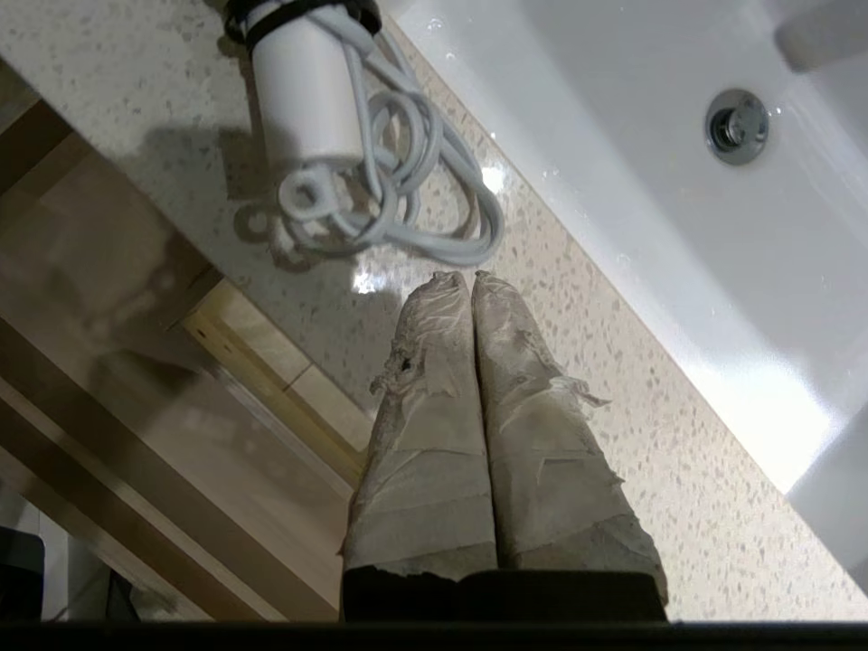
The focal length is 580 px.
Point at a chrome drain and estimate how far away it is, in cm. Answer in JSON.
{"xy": [734, 125], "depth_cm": 47.9}
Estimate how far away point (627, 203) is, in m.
0.468
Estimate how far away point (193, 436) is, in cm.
79.9
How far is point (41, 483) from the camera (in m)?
0.590
